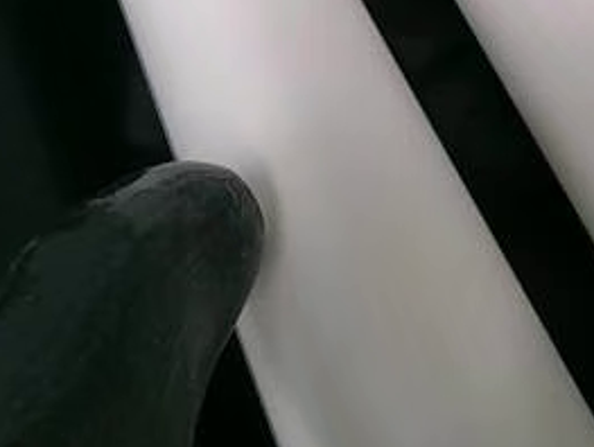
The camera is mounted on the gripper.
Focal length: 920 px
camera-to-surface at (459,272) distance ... 4 inches
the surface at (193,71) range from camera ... 5 inches
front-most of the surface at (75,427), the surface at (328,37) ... The surface at (75,427)
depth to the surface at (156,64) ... 5 inches
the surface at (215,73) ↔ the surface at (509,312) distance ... 2 inches
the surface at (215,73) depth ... 5 inches
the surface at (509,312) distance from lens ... 4 inches
